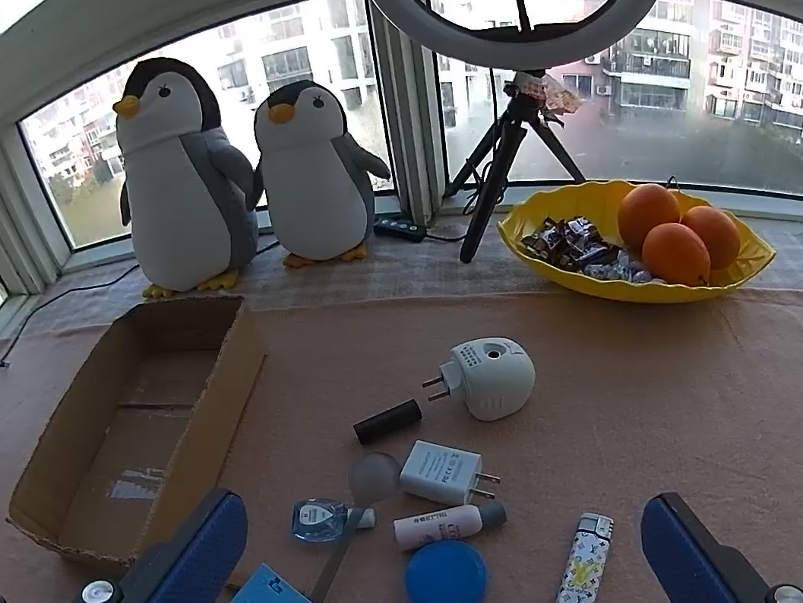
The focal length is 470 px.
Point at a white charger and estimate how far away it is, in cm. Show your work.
Location: (488, 373)
Edge pixels: (447, 361), (530, 393)
Size in the image = √((530 − 447)² + (393 − 361)²) = 89 px
Real size ≈ 6.6 cm
Distance from the camera = focal length × real size ÷ size in the image = 470 × 6.6 ÷ 89 = 34.9 cm
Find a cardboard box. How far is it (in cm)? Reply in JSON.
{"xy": [134, 445], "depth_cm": 36.2}
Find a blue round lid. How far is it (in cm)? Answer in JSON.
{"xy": [446, 576], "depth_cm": 26.1}
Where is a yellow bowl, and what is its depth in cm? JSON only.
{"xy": [593, 198], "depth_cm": 52.2}
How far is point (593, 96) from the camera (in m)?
0.510
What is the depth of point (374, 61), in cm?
47.3
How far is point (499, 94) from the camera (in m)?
0.508
